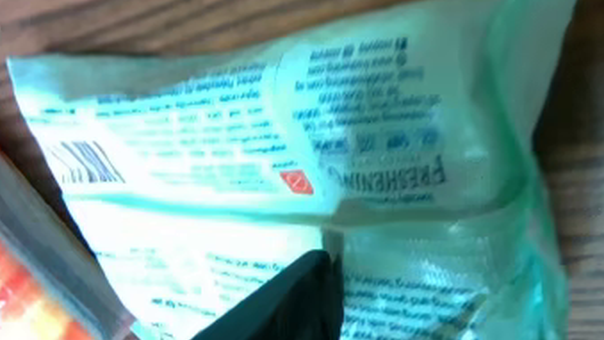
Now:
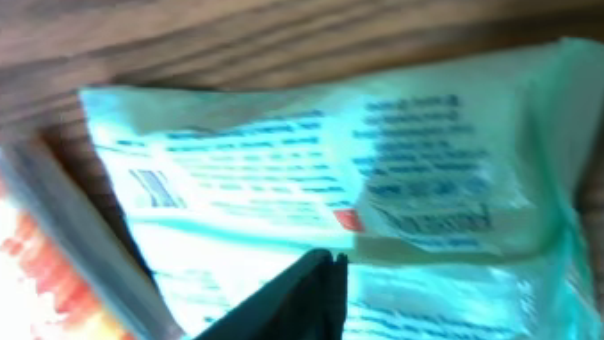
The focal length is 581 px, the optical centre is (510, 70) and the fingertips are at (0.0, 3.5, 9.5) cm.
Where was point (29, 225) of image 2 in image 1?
out of view
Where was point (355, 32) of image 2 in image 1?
out of view
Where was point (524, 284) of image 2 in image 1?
[483, 240]
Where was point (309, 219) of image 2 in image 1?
[253, 184]
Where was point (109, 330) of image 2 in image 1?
[52, 318]
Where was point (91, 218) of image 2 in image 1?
[32, 201]
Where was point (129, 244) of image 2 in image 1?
[72, 227]
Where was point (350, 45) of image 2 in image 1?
[296, 0]
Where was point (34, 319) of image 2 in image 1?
out of view
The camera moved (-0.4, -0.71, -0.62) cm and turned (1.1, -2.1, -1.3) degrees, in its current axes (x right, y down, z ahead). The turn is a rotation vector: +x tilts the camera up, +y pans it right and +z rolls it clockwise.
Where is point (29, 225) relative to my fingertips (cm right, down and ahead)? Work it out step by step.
Match in image 1: out of view, so can't triangulate
Estimated depth: about 14.8 cm
Right of the camera: about -12.4 cm
Down from the camera: about 4.0 cm
Offset = (right, down, depth) - fingertips = (-12.4, 4.0, 14.8) - (0.0, 3.5, 9.5) = (-12.4, 0.5, 5.3) cm
Between the fingers? no
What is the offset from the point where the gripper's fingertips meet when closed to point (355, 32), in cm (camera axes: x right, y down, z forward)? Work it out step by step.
Match in image 1: out of view, so can't triangulate
Estimated depth: about 11.9 cm
Right of the camera = (x - centre x) * depth / focal length = (355 - 510) * 11.9 / 581 = -3.2 cm
Down from the camera = (y - centre y) * depth / focal length = (32 - 70) * 11.9 / 581 = -0.8 cm
Offset = (right, down, depth) - fingertips = (-3.2, -0.8, 11.9) - (0.0, 3.5, 9.5) = (-3.2, -4.3, 2.4) cm
Between the fingers? no
